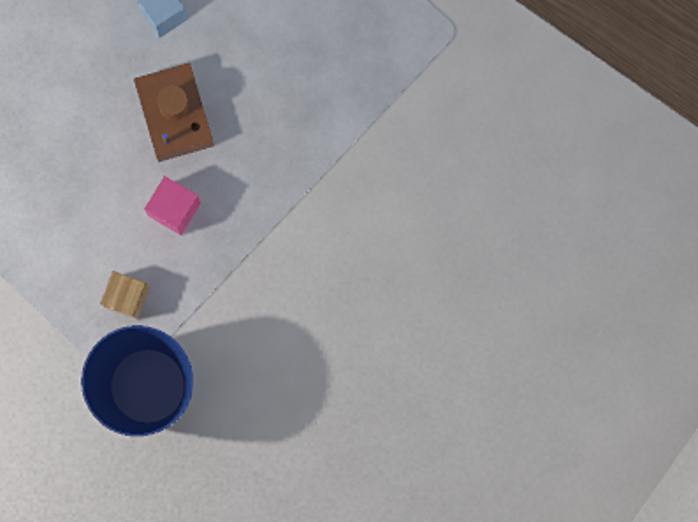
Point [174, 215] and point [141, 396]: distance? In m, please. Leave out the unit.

0.16

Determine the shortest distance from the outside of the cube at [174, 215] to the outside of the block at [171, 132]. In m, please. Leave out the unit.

0.02

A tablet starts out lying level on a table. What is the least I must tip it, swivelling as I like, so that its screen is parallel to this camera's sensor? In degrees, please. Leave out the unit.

9

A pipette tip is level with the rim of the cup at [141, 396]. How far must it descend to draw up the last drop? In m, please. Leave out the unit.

0.08

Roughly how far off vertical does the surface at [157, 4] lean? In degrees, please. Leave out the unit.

89

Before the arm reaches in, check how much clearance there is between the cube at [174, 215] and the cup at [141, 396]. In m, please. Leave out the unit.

0.10

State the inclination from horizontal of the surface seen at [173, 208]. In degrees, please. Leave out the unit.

0

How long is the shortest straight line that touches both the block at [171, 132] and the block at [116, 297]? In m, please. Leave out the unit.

0.11

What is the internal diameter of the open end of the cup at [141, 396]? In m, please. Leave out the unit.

0.09

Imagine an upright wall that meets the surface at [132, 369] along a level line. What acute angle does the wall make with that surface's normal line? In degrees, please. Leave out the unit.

0

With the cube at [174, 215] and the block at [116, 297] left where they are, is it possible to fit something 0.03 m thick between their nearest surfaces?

yes

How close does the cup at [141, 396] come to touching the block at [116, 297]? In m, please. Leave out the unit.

0.02

